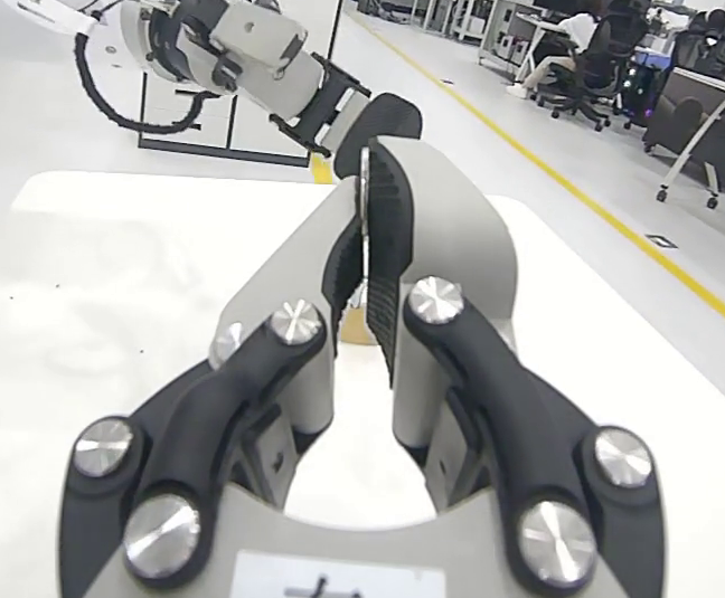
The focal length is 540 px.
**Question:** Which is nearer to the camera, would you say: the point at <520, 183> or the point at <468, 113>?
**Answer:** point at <520, 183>

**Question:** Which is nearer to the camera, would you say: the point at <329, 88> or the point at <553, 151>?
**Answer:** point at <329, 88>

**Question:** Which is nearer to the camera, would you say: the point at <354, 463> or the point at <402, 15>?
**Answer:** point at <354, 463>

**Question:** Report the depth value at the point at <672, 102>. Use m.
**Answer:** 3.70

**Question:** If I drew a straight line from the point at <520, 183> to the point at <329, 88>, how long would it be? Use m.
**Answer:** 2.75

